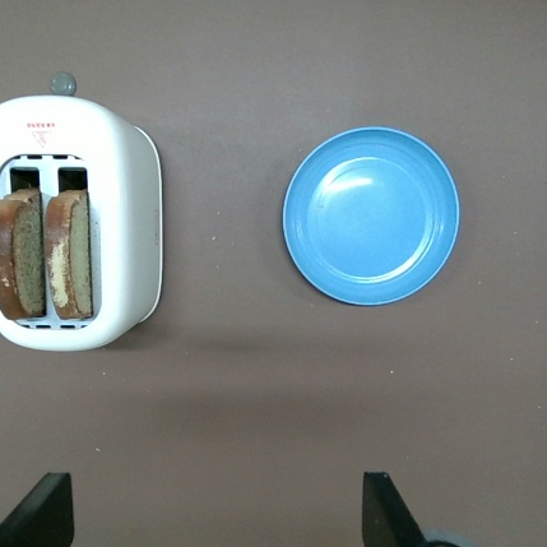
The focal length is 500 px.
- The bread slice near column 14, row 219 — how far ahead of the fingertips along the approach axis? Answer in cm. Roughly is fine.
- Roughly 22 centimetres ahead of the tips.
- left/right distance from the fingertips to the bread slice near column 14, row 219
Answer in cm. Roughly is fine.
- 17 centimetres left or so.
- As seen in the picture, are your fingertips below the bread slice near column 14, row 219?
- Yes.
